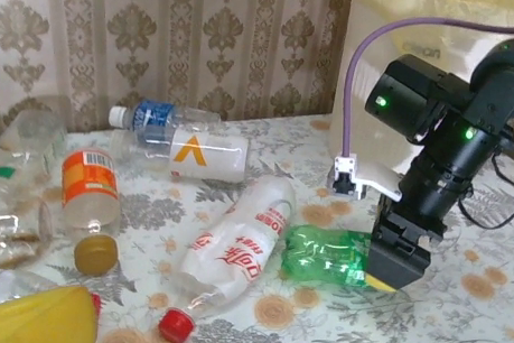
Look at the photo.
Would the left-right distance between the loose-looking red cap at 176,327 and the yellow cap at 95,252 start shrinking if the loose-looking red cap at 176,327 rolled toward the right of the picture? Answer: no
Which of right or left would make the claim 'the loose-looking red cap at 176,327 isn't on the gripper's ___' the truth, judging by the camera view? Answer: right
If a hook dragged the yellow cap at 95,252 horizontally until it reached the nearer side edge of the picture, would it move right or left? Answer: left
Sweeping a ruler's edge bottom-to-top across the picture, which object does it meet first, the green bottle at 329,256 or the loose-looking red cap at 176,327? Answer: the loose-looking red cap
